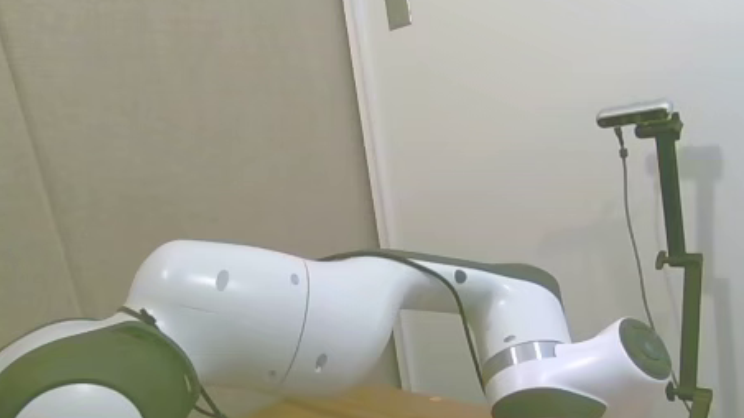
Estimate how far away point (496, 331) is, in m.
0.62
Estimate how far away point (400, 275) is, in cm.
54.5
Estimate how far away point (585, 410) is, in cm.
59.3
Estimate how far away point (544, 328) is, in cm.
61.6
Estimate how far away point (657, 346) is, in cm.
61.1
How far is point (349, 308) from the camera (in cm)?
46.7
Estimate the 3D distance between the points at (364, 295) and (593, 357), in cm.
23.3
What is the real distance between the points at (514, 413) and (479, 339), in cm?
8.7
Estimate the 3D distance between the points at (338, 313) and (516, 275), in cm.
24.4
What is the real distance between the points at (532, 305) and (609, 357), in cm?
8.9
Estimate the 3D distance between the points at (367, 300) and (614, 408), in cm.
28.0
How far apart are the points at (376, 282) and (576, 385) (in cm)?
21.4
